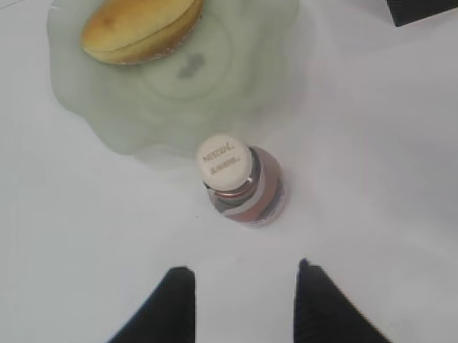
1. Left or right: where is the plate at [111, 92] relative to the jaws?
left
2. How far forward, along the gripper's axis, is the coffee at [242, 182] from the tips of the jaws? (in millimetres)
~174 millimetres
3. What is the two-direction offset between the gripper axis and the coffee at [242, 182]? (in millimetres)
right by 1 millimetre, down by 43 millimetres
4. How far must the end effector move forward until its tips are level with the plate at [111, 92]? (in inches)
~14.2 inches
